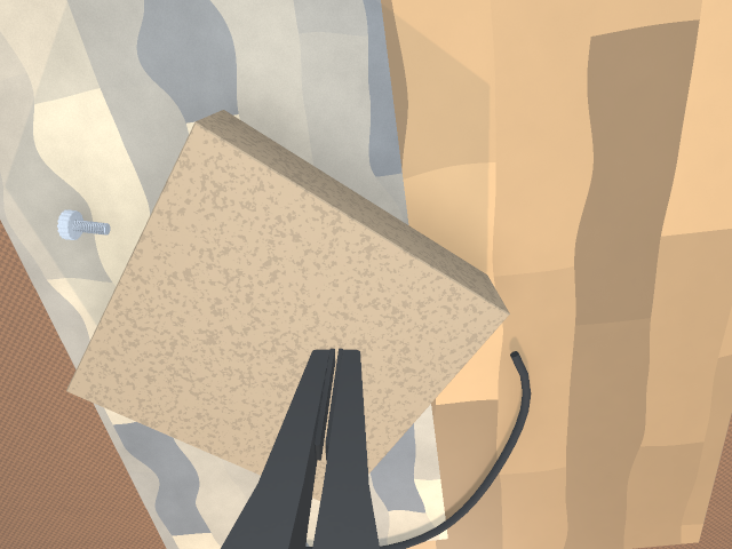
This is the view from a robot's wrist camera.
distance camera the box seen at (x=273, y=295)
[A] 19.5 inches [B] 34.5 inches [C] 61.1 inches [D] 11.0 inches
D
please estimate depth for the bolt seen at (x=78, y=225)
[A] 8.4 inches [B] 5.9 inches [C] 4.1 inches [D] 12.1 inches
D
Estimate depth: the surface at (x=288, y=368).
[A] 2.6 inches [B] 11.9 inches [C] 1.2 inches [D] 5.6 inches
B
Tell me how far into the scene the surface at (x=126, y=349) sits, measured from the camera.
[A] 24.8 inches [B] 11.6 inches
B
What is the distance between the camera and the surface at (x=428, y=142)?
[A] 20.5 inches [B] 6.8 inches [C] 3.9 inches [D] 11.8 inches
D
Is it more than 27 inches from the camera to the surface at (x=395, y=174)?
[A] No [B] Yes
A
What is the true 3D distance from the surface at (x=397, y=150) to the bolt seen at (x=78, y=225)?
[A] 8.3 inches [B] 14.0 inches [C] 23.8 inches [D] 40.4 inches
A
The surface at (x=397, y=150) — depth?
[A] 11.9 inches [B] 7.8 inches [C] 18.1 inches
A
